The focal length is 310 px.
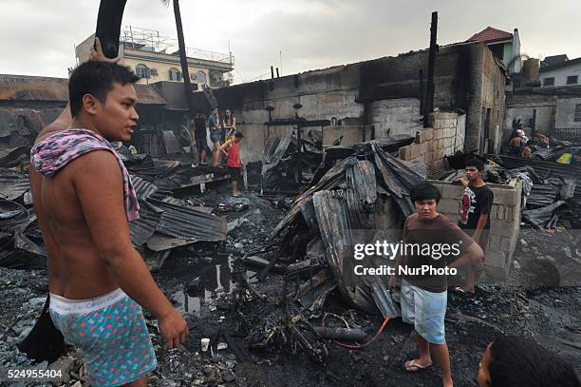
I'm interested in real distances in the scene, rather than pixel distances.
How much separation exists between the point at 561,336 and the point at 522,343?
3357 mm

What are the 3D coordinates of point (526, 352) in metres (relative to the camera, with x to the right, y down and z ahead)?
(0.78, 0.53, 1.04)

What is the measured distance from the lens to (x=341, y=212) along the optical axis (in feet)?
14.4

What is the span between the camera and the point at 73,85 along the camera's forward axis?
1371mm

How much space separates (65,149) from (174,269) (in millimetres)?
4211

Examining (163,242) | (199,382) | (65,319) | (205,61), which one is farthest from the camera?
(205,61)

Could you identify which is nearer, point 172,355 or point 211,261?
point 172,355

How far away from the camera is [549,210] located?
6707 mm

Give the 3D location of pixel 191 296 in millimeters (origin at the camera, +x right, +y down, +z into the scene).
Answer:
(-1363, 1408, 4277)

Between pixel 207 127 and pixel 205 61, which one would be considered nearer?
pixel 207 127

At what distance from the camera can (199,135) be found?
463 inches

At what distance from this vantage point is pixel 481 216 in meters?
3.95

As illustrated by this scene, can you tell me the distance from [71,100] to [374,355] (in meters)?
3.16

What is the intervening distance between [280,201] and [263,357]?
542 centimetres

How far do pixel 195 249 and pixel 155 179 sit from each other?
114 inches

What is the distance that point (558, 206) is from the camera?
22.6ft

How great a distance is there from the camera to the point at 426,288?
2566 millimetres

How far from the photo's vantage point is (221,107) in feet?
50.5

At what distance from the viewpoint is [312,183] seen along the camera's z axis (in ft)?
19.3

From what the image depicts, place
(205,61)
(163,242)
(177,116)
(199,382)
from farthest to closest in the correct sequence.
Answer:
(205,61) > (177,116) > (163,242) > (199,382)

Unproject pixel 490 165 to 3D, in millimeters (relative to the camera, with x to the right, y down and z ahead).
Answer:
(4141, -570, 6453)

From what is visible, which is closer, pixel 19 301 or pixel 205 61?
pixel 19 301

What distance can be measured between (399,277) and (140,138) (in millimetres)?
15025
